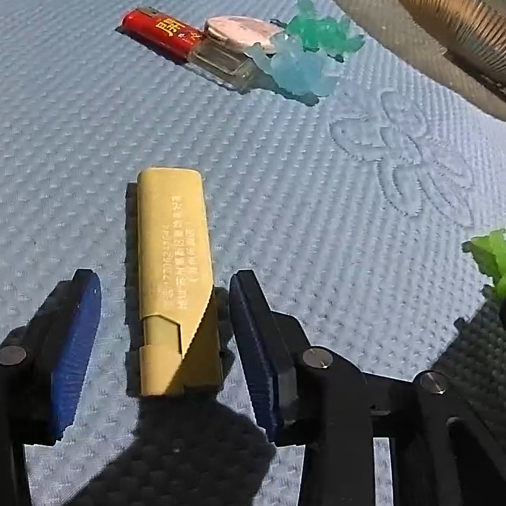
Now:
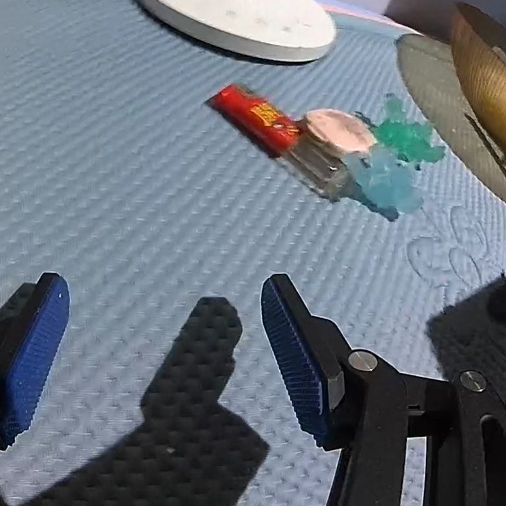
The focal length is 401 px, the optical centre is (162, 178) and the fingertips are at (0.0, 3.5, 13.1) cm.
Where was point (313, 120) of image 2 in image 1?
[214, 24]
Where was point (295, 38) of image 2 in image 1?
out of view
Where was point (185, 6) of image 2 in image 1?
out of view
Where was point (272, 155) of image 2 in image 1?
[179, 61]
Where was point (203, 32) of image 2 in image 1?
out of view
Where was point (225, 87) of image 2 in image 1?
[131, 12]
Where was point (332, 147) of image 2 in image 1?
[233, 43]
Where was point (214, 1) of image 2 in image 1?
out of view
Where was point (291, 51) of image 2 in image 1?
out of view
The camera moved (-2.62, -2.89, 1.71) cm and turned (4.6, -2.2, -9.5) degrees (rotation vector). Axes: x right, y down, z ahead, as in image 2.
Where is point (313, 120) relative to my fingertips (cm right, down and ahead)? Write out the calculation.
Same point in image 1: (214, 24)
Lens distortion: too large to triangulate
Estimated depth ≈ 18.1 cm
Right of the camera ≈ 7.2 cm
Down from the camera ≈ -2.8 cm
From the fingertips = (right, down, depth) − fingertips = (7.2, -2.8, 18.1) − (0.0, 3.5, 13.1) = (7.2, -6.3, 5.0) cm
Between the fingers? no
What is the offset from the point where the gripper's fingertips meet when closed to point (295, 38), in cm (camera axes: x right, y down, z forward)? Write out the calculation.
Same point in image 1: out of view, so can't triangulate
Estimated depth ≈ 23.9 cm
Right of the camera ≈ 8.6 cm
Down from the camera ≈ -9.1 cm
From the fingertips = (right, down, depth) − fingertips = (8.6, -9.1, 23.9) − (0.0, 3.5, 13.1) = (8.6, -12.6, 10.8) cm
Between the fingers? no
